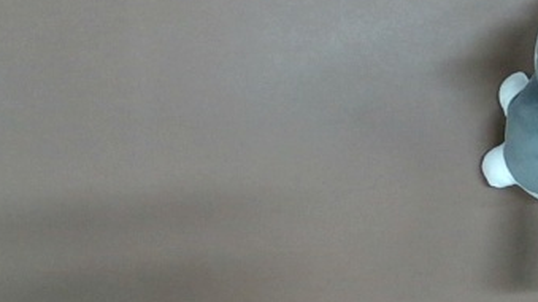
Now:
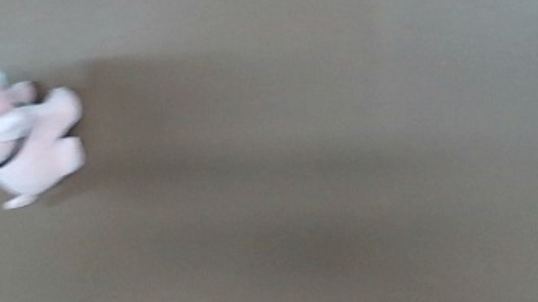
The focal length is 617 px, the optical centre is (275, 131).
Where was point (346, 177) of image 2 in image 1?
[102, 236]
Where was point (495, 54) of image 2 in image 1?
[240, 114]
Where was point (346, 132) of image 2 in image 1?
[101, 191]
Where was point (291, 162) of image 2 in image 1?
[44, 224]
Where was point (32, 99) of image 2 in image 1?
out of view
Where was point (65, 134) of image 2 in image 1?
out of view
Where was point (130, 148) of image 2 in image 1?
out of view
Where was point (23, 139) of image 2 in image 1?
out of view
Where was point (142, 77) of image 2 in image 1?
out of view
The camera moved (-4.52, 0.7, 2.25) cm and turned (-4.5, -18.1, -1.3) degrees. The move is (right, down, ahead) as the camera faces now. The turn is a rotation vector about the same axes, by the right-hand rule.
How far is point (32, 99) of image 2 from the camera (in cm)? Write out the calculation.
In image 1: out of view, so can't triangulate
Depth ~ 68.1 cm
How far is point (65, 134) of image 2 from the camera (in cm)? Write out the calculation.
In image 1: out of view, so can't triangulate
Depth ~ 69.0 cm
